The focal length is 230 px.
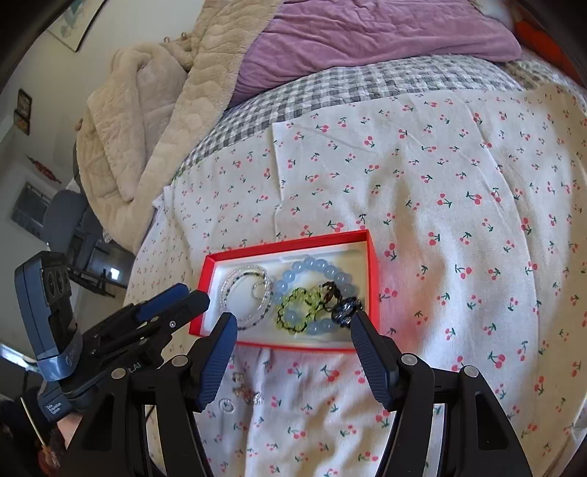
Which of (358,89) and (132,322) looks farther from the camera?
(358,89)

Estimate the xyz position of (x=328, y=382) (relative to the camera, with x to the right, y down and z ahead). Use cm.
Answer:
(3.0, 11.1, 17.8)

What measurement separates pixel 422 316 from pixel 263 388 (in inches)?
6.65

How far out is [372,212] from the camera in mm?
224

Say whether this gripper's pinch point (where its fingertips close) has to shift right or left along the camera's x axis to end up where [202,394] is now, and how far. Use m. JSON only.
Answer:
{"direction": "left", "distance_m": 0.033}

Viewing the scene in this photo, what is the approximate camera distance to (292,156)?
29.5 cm

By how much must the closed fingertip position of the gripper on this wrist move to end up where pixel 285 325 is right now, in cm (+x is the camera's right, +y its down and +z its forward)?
(-0.9, 1.7, 4.4)

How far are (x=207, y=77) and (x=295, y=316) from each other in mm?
614

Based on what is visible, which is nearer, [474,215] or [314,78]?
[474,215]

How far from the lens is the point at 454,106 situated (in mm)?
187

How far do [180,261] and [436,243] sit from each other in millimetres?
369

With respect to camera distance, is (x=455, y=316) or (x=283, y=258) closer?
(x=455, y=316)

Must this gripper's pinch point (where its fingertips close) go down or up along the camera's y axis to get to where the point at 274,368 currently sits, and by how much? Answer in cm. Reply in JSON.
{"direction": "down", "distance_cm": 7.4}

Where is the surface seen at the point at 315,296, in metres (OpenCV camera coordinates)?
(0.017, 0.031, 0.180)

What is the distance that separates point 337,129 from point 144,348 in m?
0.311

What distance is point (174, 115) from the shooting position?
1.573 ft

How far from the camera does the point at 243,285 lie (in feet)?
0.742

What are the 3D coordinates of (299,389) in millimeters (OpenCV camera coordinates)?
(4, 124, 188)

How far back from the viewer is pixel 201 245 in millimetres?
322

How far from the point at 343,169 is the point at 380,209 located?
0.256 feet

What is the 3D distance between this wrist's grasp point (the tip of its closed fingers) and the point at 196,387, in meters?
0.075

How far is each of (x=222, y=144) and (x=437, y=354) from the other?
463 mm

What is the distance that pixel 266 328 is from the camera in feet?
0.621

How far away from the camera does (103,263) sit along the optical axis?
1852 mm

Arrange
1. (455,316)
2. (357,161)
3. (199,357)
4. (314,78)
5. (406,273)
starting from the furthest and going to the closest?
(314,78), (357,161), (406,273), (455,316), (199,357)

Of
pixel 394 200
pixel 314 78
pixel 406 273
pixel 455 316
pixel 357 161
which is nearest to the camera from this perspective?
pixel 455 316

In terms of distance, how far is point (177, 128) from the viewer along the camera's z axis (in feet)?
1.579
